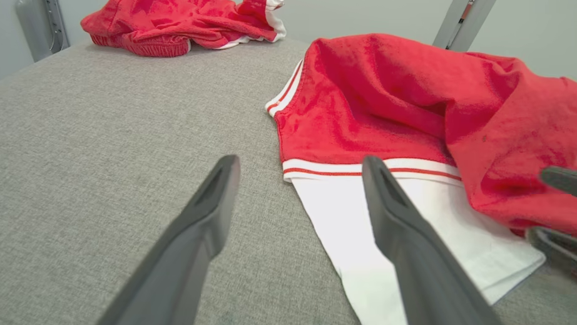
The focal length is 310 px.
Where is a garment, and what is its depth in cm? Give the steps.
Pixel: (158, 14)
Edges: (86, 17), (276, 17)
Size in pixels = 276 - 86 = 190 px
Actual size ≈ 21.4 cm
Depth = focal length · actual size / size in pixels = 310 · 21.4 / 190 = 34.9 cm
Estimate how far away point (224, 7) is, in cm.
44.4
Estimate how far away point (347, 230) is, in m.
0.20
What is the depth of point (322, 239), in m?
0.19
